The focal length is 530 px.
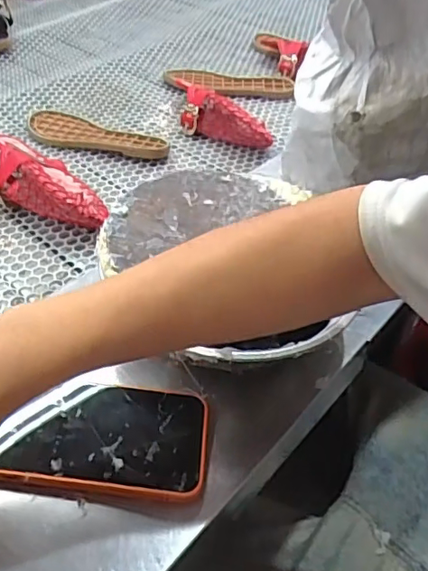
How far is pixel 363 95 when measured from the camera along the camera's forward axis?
1.812 feet

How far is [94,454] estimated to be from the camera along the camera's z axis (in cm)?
37.4

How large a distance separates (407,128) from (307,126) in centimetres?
10.1

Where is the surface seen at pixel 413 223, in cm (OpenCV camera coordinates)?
(10.5, -3.4, 28.9)

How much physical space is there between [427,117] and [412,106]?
1.17 inches

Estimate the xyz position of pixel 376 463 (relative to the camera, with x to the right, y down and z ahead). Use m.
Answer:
(0.160, 0.175, 0.563)

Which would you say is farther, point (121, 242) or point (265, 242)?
point (121, 242)

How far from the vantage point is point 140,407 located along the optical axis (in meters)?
0.404

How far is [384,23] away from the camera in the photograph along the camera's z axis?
0.514 m

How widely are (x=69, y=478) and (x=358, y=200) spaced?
10.20 inches

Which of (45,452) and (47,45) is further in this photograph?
(47,45)

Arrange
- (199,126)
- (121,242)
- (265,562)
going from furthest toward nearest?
1. (199,126)
2. (265,562)
3. (121,242)

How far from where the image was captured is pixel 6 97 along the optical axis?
0.796m

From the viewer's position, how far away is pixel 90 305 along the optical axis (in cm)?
29.8

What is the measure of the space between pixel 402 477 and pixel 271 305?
32.2 cm

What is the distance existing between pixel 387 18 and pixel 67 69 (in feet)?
1.881

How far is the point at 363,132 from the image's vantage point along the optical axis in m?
0.544

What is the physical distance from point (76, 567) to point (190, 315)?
17.1 cm

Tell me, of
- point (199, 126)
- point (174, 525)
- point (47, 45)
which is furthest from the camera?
point (47, 45)

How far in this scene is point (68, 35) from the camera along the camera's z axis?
99.3 cm

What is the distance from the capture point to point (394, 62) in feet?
1.772

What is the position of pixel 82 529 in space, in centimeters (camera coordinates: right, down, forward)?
(-8.4, 15.4, 34.9)

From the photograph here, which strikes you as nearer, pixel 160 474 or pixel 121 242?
pixel 160 474
